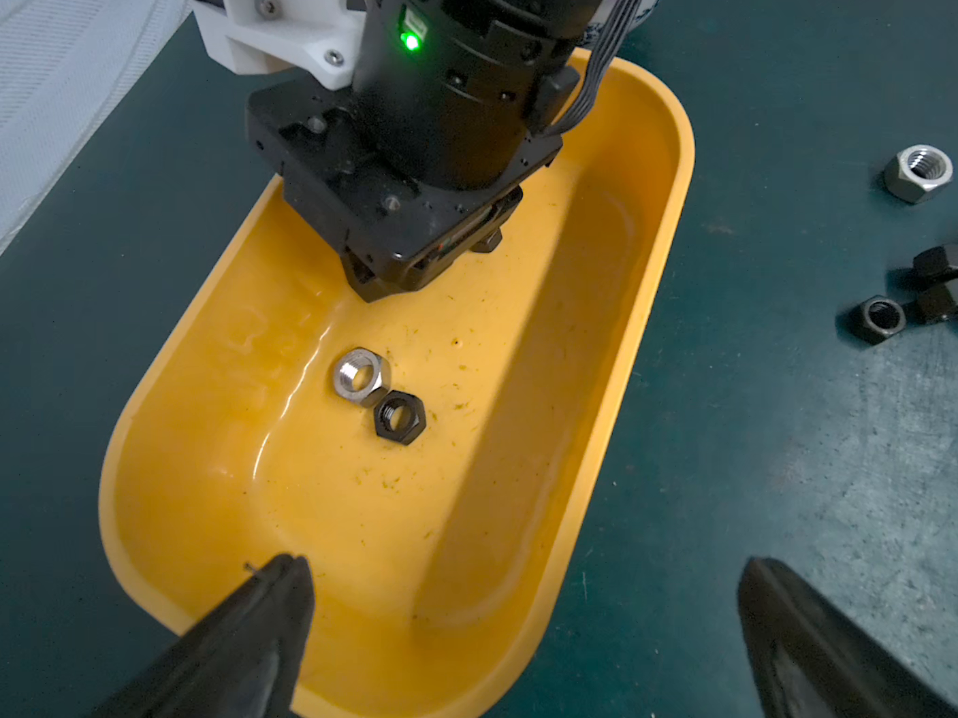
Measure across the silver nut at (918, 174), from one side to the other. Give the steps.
Real span ≈ 2.5 cm
Edge pixels: (901, 151), (934, 194)
Apparent span = √((934 − 901)² + (194 − 151)²) = 54 px
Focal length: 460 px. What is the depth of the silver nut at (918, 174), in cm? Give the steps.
Depth = focal length × real span ÷ apparent span = 460 × 2.5 ÷ 54 = 21.3 cm
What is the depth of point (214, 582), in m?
0.17
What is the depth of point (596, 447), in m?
0.14
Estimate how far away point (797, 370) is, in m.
0.21
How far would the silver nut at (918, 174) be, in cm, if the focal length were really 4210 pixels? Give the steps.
Depth = focal length × real span ÷ apparent span = 4210 × 2.5 ÷ 54 = 194.9 cm
